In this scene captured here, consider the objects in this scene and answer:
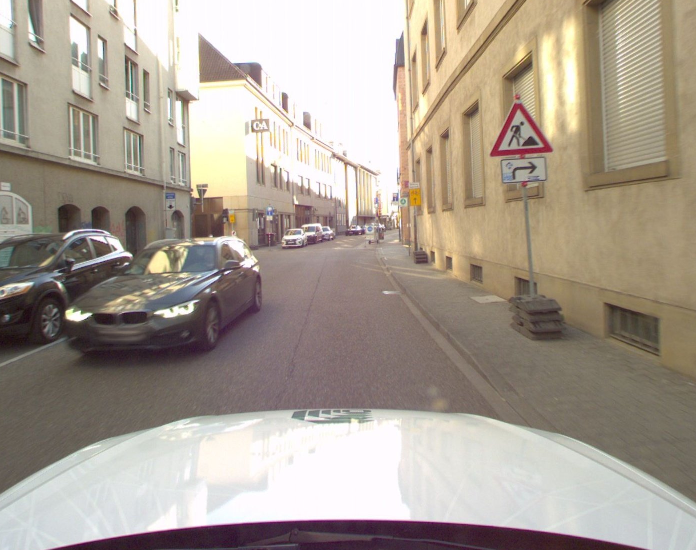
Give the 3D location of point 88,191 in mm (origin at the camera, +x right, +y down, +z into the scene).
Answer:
(-7810, -2484, 13998)

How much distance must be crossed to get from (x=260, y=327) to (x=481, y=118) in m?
6.20

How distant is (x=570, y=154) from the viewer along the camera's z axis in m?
6.34

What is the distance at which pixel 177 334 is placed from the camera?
6.12 m

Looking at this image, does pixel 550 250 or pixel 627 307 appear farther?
pixel 550 250

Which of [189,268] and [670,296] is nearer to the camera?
[670,296]

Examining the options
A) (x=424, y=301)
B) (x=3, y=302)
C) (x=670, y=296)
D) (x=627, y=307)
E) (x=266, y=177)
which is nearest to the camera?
(x=670, y=296)

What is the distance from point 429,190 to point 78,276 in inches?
488

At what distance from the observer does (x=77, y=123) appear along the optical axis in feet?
46.4

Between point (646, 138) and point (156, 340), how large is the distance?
19.6 feet

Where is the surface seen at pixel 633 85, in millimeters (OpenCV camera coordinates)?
(3059, -2020, 5209)

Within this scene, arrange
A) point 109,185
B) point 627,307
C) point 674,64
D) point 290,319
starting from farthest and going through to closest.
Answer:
point 109,185
point 290,319
point 627,307
point 674,64

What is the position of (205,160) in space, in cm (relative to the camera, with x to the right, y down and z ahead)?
(-1064, -833, 3470)

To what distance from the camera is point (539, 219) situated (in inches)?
293

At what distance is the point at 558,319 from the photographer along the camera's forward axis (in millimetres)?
7009

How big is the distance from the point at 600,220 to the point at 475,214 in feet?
16.7

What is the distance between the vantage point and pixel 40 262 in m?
8.83

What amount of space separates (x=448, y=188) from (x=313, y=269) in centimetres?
572

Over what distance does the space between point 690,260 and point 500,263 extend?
16.6ft

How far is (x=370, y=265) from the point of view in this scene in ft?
62.7

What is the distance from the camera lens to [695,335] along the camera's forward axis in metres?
4.41

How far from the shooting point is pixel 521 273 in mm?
8360
